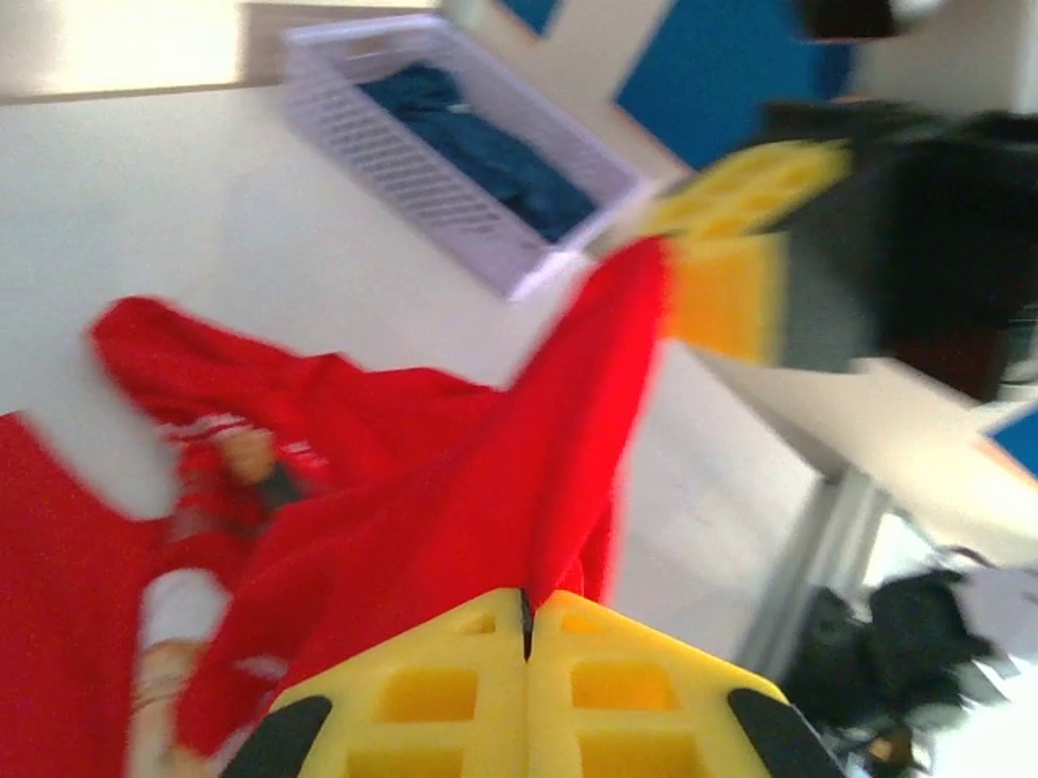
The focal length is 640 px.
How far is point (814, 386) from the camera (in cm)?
72.8
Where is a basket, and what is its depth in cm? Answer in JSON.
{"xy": [456, 214], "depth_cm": 60.1}
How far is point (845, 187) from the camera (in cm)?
14.9
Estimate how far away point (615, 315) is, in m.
0.13
